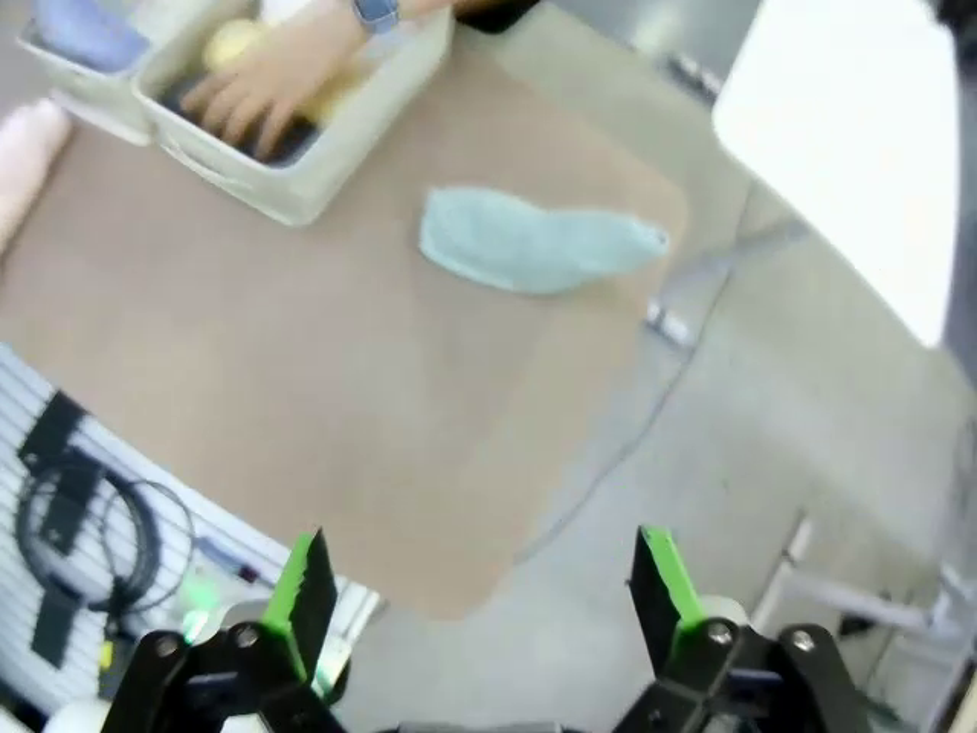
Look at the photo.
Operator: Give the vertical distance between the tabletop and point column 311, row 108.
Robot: 7.3 centimeters
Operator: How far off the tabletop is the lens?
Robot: 56.6 centimeters
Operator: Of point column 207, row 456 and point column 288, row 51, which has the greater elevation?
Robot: point column 288, row 51
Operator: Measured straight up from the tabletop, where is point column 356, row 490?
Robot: 0.0 centimeters
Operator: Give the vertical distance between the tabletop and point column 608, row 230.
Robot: 17.3 centimeters
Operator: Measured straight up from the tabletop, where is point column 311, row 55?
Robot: 13.6 centimeters
